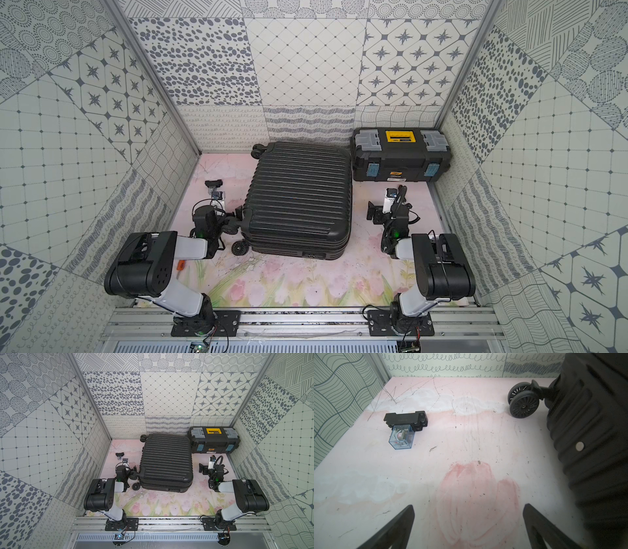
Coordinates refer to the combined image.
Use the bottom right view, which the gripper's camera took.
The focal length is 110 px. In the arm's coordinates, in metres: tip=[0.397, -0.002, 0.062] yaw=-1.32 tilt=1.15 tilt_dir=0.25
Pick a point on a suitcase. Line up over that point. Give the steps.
Suitcase: pixel (585, 437)
Where the gripper would land: (469, 520)
Gap right in the image: about 0.126 m
Gap up in the image: about 0.063 m
Image right, in the arm's axes = (cos(yaw), sin(yaw)) = (cos(-1.32), sin(-1.32)) = (0.248, -0.969)
Image up, in the arm's axes = (-sin(yaw), cos(yaw)) = (0.969, 0.248)
Move = gap right * image right + gap up * image up = 0.126 * (0.248, -0.969) + 0.063 * (0.969, 0.248) = (0.092, -0.106) m
Target = tip + move = (0.397, -0.002) + (0.092, -0.106) = (0.489, -0.108) m
Distance to move = sqrt(0.092^2 + (-0.106)^2) = 0.140 m
Lined up already (within 0.02 m)? 0.140 >= 0.02, so no
